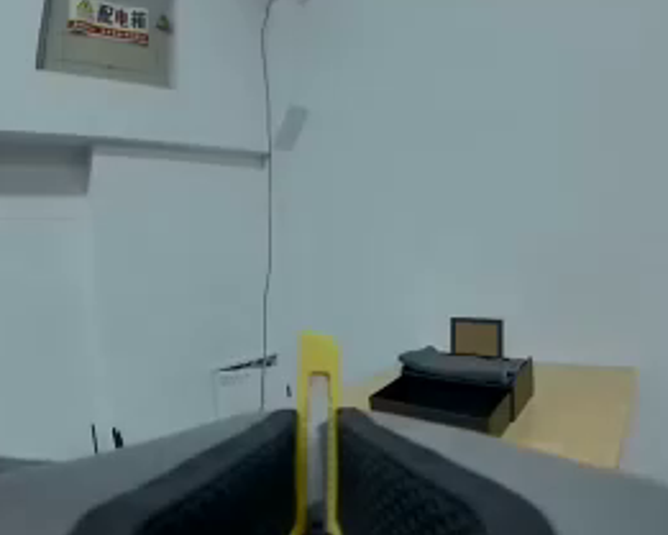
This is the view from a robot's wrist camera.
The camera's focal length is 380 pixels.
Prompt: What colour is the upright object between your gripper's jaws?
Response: It is yellow.

Prompt: Which is the closer of the two, pixel 90,262 or pixel 646,344? Tell me briefly.
Response: The nearer one is pixel 646,344.

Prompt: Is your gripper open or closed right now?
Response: Closed, or nearly so

Prompt: Tell me the distance between the camera and pixel 93,154. Tell me briefly.
Response: It's roughly 1.024 metres from the lens.

Prompt: What distance separates the box @ 454,395 from the camera? Tell me briefly.
Response: Somewhere near 0.735 metres.

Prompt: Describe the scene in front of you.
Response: You are facing the corner of a plain, pale-walled room, with a cable running down the wall and a panel with a warning sign at the upper left. To the right, a dark box-like unit with an open drawer sits on a wooden surface, with folded grey cloth on top and a framed panel behind it. Your dark gripper jaws are at the bottom, with a yellow object upright between them.

Prompt: Now determine: pixel 477,400 or pixel 218,24, which is farther from the camera? Tell me briefly.
Response: Pixel 218,24, it's more distant.

